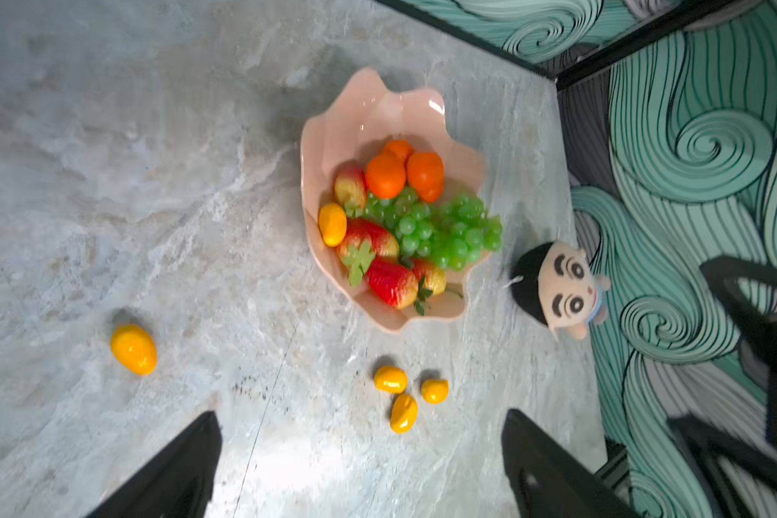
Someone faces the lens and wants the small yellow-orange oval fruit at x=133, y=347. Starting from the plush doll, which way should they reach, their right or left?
Right
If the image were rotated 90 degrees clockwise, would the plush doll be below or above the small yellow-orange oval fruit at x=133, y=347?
Below
